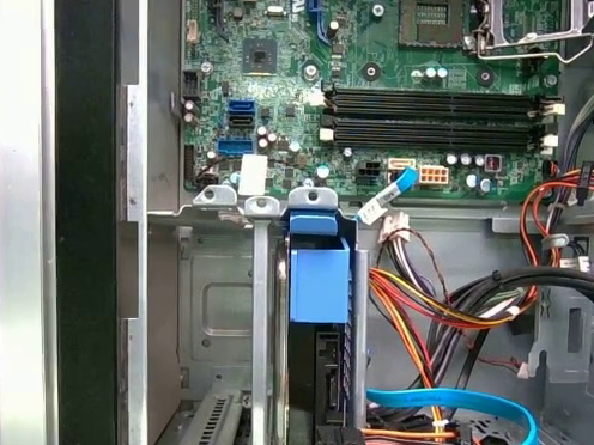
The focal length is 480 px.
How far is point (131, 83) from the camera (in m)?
0.153
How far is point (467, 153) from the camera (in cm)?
30.5
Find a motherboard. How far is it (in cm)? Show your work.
Pixel: (339, 79)
Opposite edges: (182, 86), (557, 86)
Apparent span = 557 - 182 = 375 px
True span: about 24.2 cm
Depth = focal length * true span / apparent span = 480 * 24.2 / 375 = 31.0 cm
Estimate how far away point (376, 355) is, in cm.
32.6
